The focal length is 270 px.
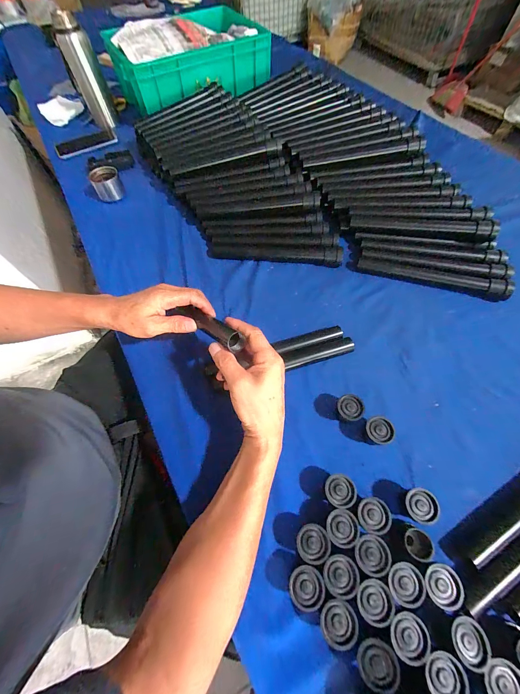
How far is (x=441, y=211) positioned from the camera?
0.505 metres

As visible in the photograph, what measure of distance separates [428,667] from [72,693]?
0.289 m

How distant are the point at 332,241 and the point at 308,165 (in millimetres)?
203

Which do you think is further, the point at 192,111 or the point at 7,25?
the point at 7,25

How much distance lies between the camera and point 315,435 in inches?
14.72

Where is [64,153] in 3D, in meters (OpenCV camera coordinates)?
(-0.511, -0.506, 0.702)

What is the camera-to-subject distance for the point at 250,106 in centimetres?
63.9

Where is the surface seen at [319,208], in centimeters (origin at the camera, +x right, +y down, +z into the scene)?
(12.0, -28.1, 54.4)

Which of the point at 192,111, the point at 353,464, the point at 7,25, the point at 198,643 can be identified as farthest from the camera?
the point at 7,25

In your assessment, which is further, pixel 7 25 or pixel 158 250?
pixel 7 25

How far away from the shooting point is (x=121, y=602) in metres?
0.384

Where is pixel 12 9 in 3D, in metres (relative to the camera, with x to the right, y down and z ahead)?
(-1.059, -1.442, 1.148)

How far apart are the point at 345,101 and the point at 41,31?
54.04 inches

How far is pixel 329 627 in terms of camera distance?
257 millimetres

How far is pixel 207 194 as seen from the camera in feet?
1.866

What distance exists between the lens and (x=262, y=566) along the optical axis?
0.305 m

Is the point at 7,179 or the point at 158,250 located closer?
the point at 158,250

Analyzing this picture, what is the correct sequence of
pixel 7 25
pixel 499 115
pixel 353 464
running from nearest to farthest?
pixel 353 464, pixel 7 25, pixel 499 115

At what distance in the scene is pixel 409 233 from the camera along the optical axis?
0.512 m

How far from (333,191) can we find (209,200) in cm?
26.0

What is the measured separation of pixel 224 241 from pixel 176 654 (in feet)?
1.843

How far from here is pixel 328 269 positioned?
0.509 m

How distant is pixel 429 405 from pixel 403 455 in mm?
87
